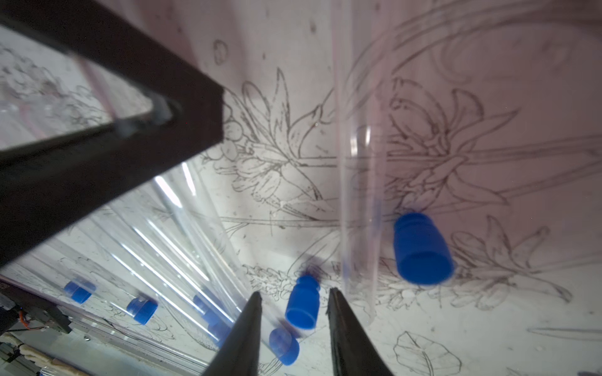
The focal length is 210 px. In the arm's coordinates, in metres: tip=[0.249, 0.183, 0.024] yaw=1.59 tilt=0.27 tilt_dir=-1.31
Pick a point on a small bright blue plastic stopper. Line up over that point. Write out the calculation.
Small bright blue plastic stopper: at (301, 302)
Spot straight below the gripper: (297, 301)
Error right in the picture ≈ 0.001 m
Error up in the picture ≈ 0.000 m
Picture right, in the arm's axes = (cos(yaw), sin(yaw)) = (cos(1.59), sin(1.59)) = (-0.019, 1.000)
Picture up, in the arm's axes = (-sin(yaw), cos(yaw)) = (-1.000, -0.019)
Move = error right · picture right + error up · picture up = 0.001 · (-0.019, 1.000) + 0.000 · (-1.000, -0.019) = (0.000, 0.001) m
Target = tip + move = (0.249, 0.183) + (0.000, 0.001) = (0.249, 0.184) m
Distance to move = √(0.000² + 0.001²) = 0.001 m
Already lined up (within 0.02 m)? 0.001 < 0.02, so yes
